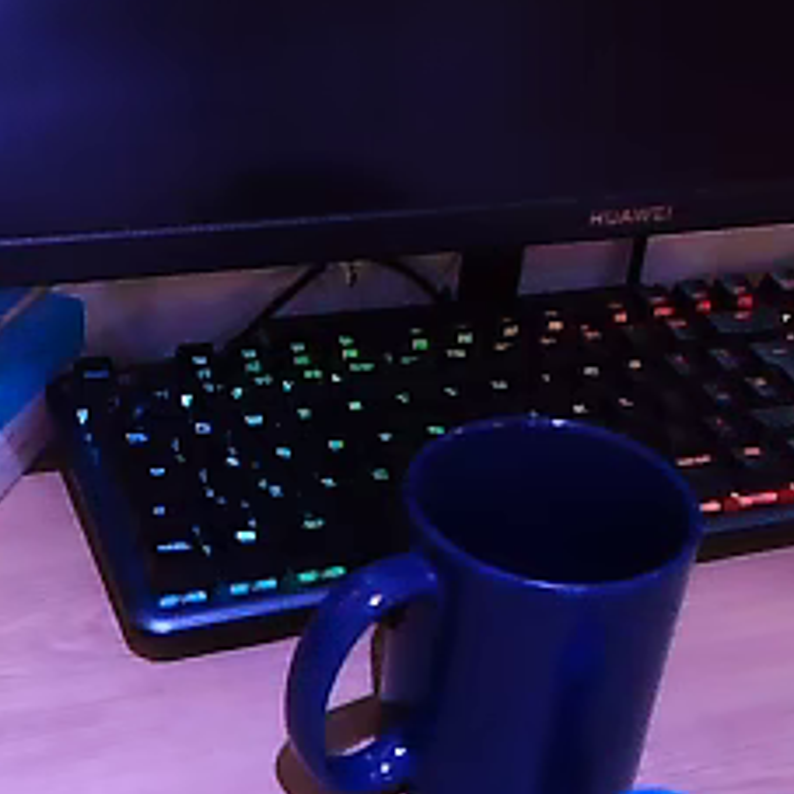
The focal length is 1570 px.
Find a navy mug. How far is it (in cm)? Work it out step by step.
Pixel: (529, 603)
Edges: (349, 578), (662, 665)
Size in pixels = √((662 - 349)² + (665 - 578)²) = 325 px
True size ≈ 9.0 cm
Distance = focal length × true size / size in pixels = 1570 × 9.0 / 325 = 43.5 cm
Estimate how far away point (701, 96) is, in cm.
50.9
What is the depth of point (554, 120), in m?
0.50
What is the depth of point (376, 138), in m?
0.49
